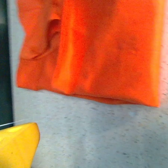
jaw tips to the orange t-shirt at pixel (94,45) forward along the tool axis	14.4 centimetres.
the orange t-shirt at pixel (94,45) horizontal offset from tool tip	Left by 1.4 centimetres.
